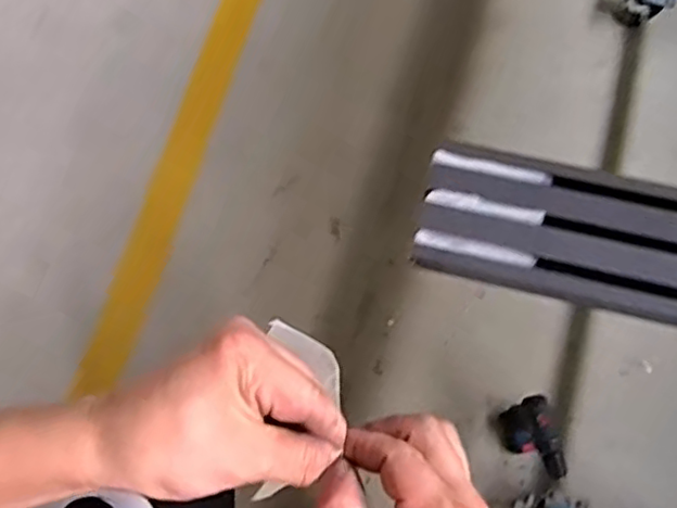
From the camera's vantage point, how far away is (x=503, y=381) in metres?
1.50

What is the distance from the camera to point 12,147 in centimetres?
190.4

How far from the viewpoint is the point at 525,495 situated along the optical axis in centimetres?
137.0

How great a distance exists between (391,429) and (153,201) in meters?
1.35

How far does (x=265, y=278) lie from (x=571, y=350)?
0.73 metres

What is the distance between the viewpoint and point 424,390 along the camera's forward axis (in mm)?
1557

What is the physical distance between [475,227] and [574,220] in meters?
0.10

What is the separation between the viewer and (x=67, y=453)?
323mm

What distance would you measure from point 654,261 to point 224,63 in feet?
4.42

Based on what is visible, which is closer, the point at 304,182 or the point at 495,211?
the point at 495,211

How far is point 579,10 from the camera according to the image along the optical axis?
73.42 inches

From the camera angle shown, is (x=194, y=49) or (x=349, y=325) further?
(x=194, y=49)

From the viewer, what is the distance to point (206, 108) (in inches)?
67.90

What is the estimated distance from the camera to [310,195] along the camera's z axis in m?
1.63

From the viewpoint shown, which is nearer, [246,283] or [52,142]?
[246,283]

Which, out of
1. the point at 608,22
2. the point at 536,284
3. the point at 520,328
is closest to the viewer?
the point at 536,284

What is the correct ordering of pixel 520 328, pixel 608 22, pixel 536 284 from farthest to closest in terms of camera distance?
pixel 608 22 > pixel 520 328 > pixel 536 284

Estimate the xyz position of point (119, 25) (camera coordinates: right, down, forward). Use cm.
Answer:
(-63.1, -65.9, 194.7)

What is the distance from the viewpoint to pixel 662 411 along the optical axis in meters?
1.45

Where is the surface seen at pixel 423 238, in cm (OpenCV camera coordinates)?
(8.7, -1.6, 68.6)

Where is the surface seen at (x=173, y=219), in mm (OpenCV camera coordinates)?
(-393, -81, 1604)

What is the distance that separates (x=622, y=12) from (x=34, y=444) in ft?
6.30

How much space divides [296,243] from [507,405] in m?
0.61
